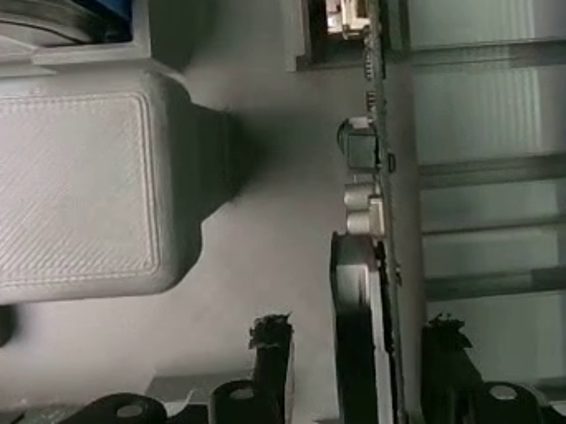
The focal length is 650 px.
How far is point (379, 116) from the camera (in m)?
0.146
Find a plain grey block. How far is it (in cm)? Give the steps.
Position in the image: (67, 184)
Edges: (84, 71), (98, 296)
Size in pixels = sqrt((98 - 84)^2 + (296 - 71)^2) = 225 px
Actual size: about 2.8 cm
Distance = focal length * actual size / size in pixels = 650 * 2.8 / 225 = 8.1 cm
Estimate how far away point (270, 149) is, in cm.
22.0
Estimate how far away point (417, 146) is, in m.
0.226
